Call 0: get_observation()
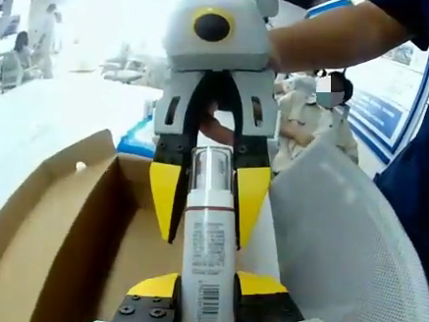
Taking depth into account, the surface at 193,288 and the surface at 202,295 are 6 millimetres apart.
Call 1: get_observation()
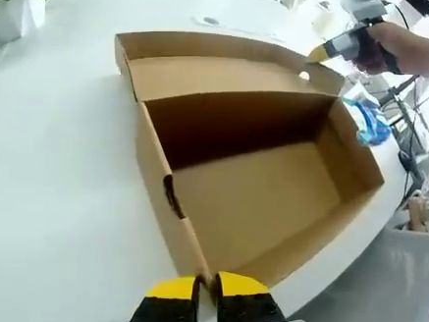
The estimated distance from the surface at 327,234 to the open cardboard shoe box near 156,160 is 178 millimetres.
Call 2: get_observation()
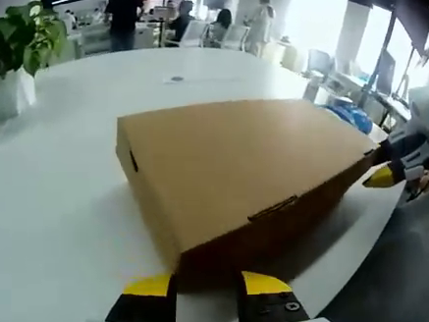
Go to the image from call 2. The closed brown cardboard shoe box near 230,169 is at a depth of 146 millimetres.
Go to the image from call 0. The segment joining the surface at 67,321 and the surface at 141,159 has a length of 208 millimetres.
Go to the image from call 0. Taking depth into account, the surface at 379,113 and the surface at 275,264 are 1794 millimetres apart.
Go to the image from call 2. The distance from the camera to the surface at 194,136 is 171 millimetres.
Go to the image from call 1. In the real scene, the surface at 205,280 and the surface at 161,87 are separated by 157 millimetres, point to point.
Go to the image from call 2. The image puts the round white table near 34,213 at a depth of 177 millimetres.
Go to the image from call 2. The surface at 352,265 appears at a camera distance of 191 millimetres.
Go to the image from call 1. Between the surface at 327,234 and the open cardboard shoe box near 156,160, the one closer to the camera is the open cardboard shoe box near 156,160.
